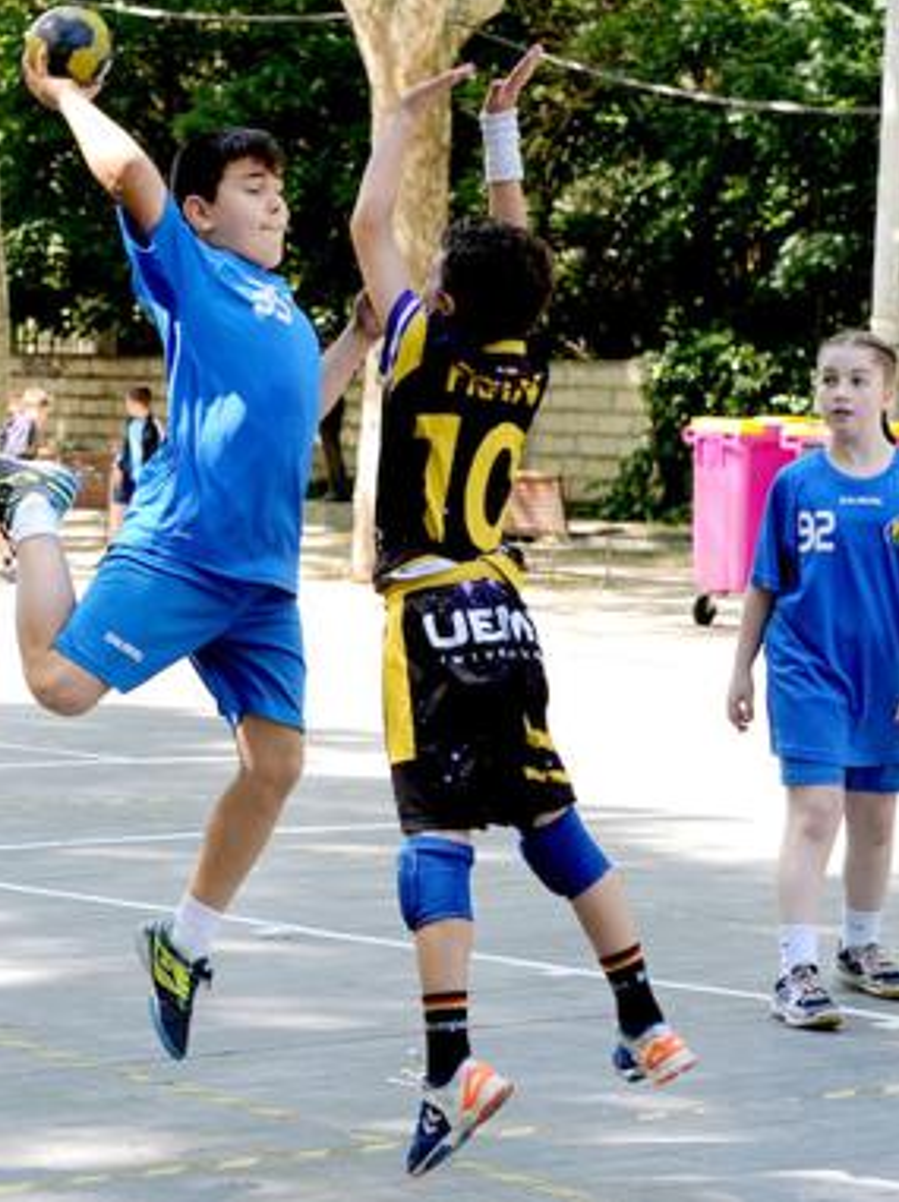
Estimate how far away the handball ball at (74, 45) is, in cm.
760.5
